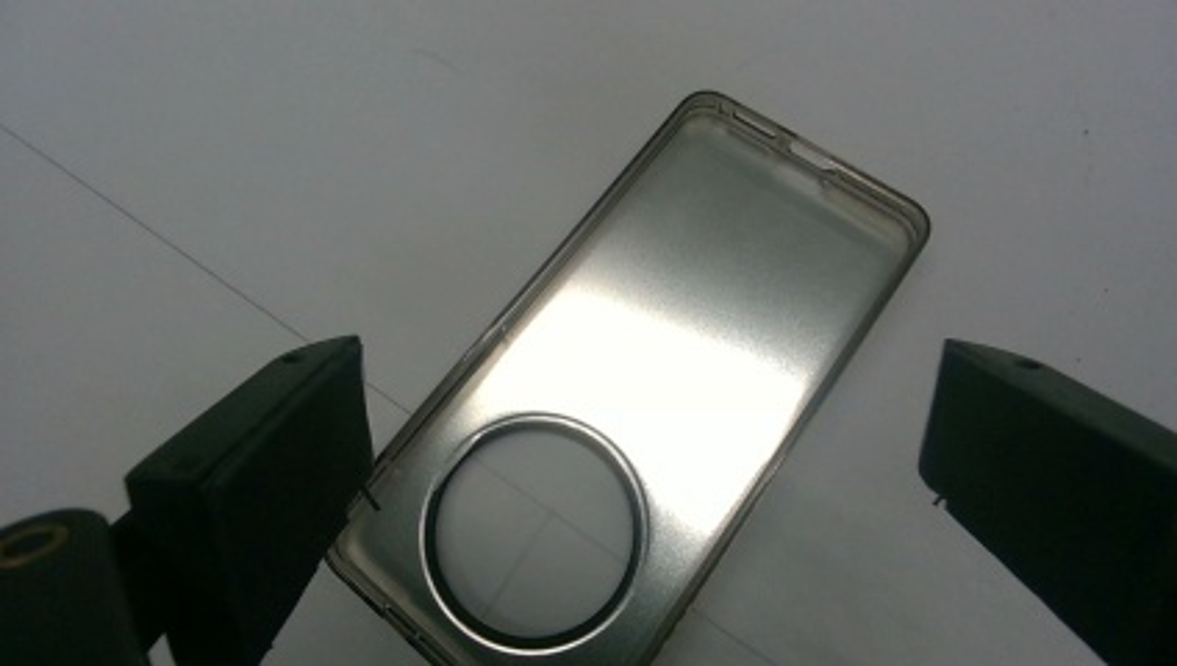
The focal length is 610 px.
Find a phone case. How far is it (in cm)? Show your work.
Pixel: (653, 389)
Opposite edges: (497, 318), (762, 490)
Apparent size = √((762 − 497)² + (490 − 318)²) = 316 px
Actual size ≈ 8.4 cm
Distance from the camera = focal length × actual size ÷ apparent size = 610 × 8.4 ÷ 316 = 16.2 cm
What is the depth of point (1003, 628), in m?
0.140
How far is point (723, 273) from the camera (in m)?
0.171
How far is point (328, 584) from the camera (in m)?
0.152
